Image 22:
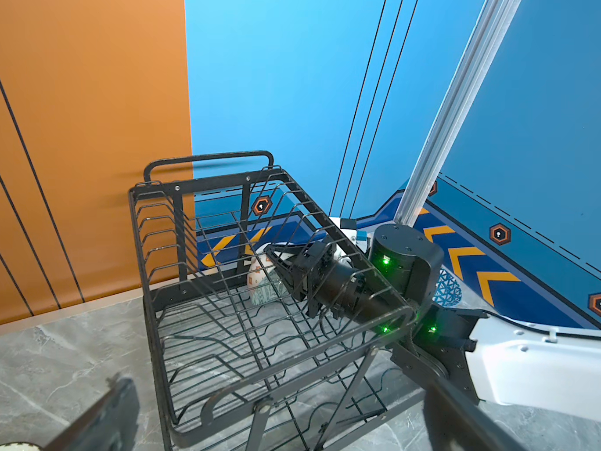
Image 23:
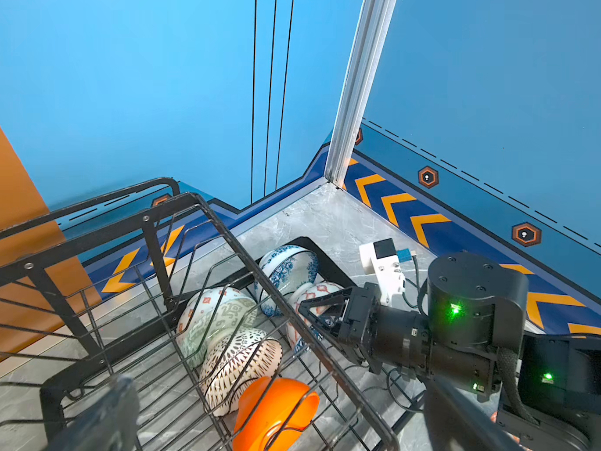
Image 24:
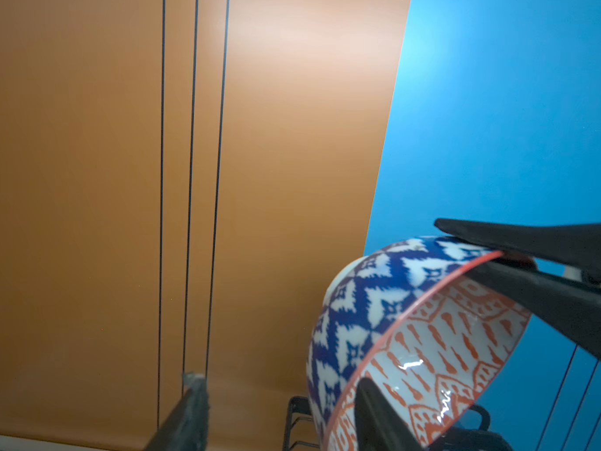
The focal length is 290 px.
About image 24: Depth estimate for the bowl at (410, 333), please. 17.3cm.
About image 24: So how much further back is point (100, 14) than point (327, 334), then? 21.7cm.
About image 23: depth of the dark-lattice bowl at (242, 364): 34.3cm.
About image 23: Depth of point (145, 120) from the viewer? 37.8cm.
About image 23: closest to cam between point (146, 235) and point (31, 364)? Point (146, 235).
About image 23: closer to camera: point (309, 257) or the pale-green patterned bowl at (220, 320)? The pale-green patterned bowl at (220, 320).
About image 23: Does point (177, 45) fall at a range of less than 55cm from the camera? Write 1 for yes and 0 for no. 1
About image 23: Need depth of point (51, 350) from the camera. 40.8cm.
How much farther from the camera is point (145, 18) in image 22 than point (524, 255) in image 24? 23.2cm.
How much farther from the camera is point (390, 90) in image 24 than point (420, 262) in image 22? 6.6cm.
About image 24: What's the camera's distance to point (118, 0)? 32.5cm.
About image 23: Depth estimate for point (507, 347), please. 23.7cm.
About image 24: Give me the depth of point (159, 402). 45.5cm.
